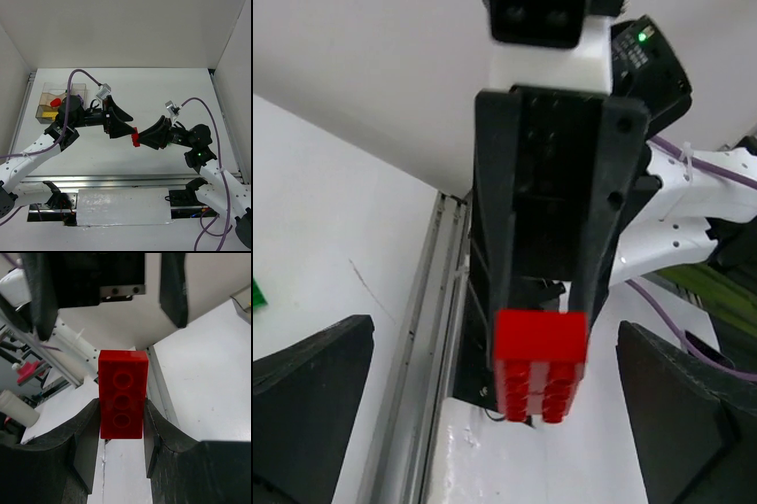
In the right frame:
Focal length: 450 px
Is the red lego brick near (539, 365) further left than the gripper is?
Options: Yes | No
No

